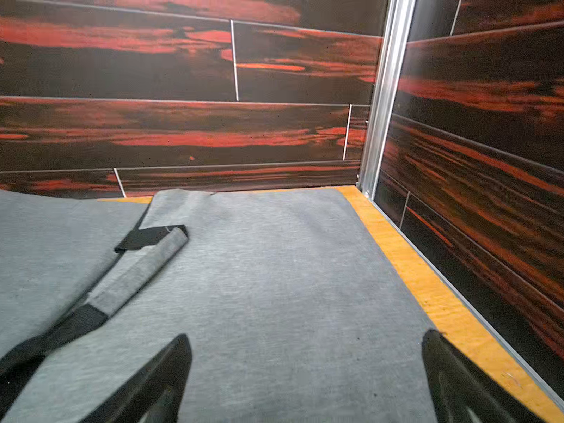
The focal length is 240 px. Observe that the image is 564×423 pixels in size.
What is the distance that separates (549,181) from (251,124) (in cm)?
42.8

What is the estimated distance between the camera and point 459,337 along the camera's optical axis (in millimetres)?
208

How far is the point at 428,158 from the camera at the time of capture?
0.38 metres

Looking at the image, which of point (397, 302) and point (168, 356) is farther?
point (397, 302)

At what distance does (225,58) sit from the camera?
411 millimetres

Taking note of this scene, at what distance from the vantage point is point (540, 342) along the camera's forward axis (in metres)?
0.23

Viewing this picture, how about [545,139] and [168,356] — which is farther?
[545,139]

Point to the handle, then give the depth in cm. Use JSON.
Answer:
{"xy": [142, 270], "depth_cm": 23.8}

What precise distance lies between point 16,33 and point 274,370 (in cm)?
54.7

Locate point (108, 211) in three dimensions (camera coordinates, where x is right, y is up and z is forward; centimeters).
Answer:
(-23.0, 0.0, 33.2)

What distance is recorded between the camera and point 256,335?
0.19 meters

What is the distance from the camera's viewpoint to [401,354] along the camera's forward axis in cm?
17.8

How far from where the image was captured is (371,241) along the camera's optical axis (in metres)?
0.29

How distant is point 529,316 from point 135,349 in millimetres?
382

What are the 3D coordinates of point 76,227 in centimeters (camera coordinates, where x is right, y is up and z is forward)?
(-24.3, -1.8, 29.7)

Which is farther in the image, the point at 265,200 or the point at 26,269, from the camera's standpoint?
the point at 265,200

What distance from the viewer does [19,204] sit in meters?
0.34

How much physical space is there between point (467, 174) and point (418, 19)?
26.0cm
